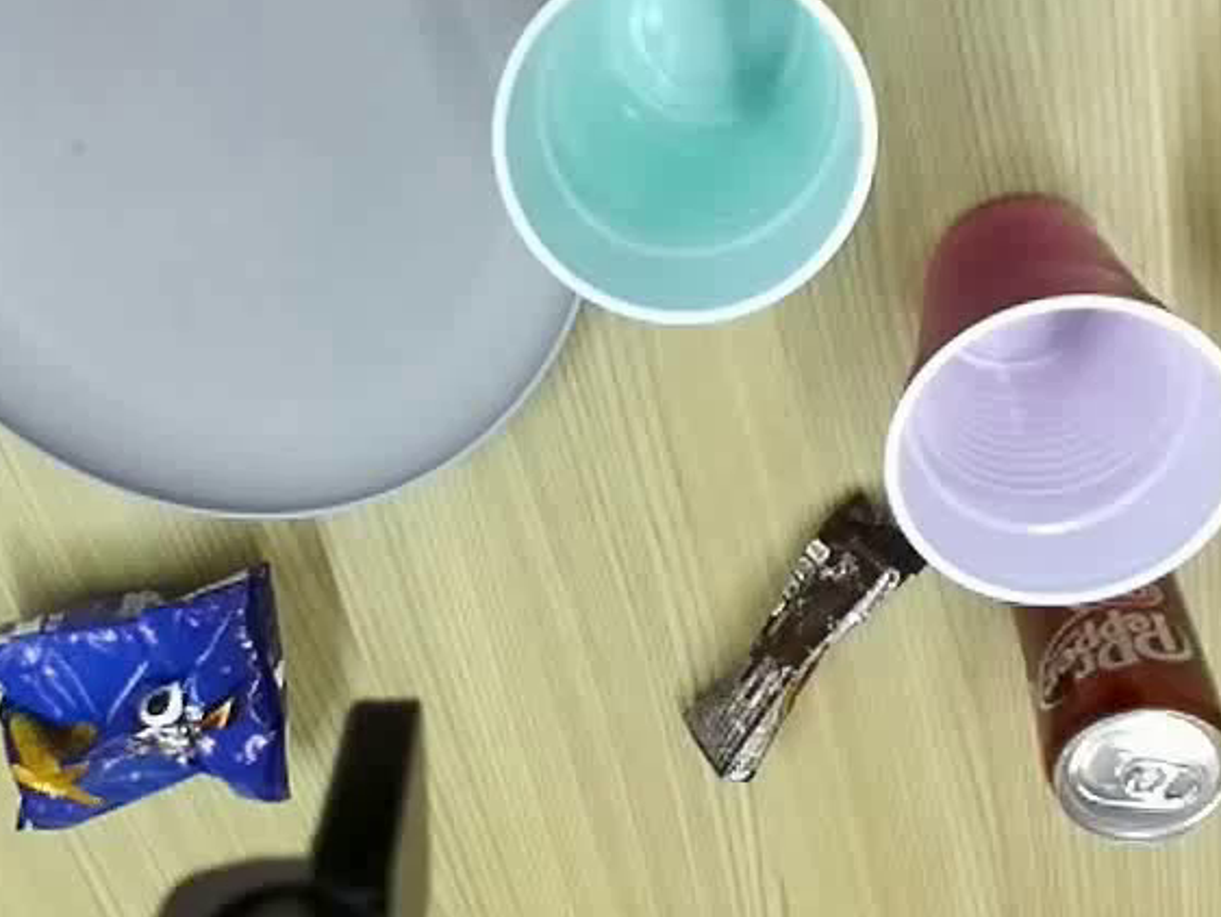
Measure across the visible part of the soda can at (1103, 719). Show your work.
Actual span ≈ 5.0 cm
Edges: (1040, 732), (1219, 697)
Apparent span = √((1219 − 1040)² + (732 − 697)²) = 182 px
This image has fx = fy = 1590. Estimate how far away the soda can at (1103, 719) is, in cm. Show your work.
Depth = focal length × actual span / apparent span = 1590 × 5.0 / 182 = 43.7 cm
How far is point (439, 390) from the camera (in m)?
0.557
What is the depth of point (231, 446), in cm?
58.5
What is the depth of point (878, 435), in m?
0.545
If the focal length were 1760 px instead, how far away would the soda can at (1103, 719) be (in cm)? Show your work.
Depth = focal length × actual span / apparent span = 1760 × 5.0 / 182 = 48.4 cm
